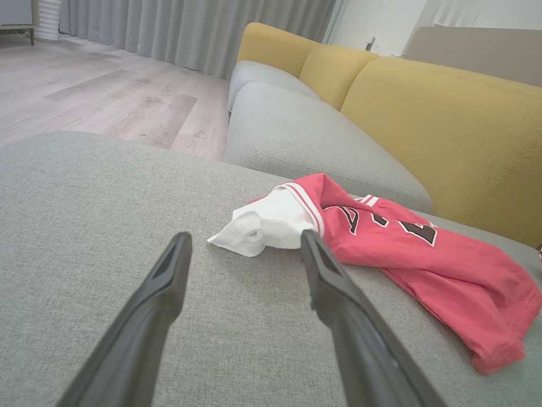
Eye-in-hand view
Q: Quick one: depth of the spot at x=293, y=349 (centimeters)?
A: 20.4 cm
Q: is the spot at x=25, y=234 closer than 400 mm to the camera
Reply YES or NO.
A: YES
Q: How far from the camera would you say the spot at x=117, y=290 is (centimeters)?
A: 19.4 cm
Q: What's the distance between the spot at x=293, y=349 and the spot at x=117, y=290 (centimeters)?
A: 14.0 cm
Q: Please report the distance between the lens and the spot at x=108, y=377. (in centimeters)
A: 5.0 cm
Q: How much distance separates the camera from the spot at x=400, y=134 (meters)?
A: 1.098 m
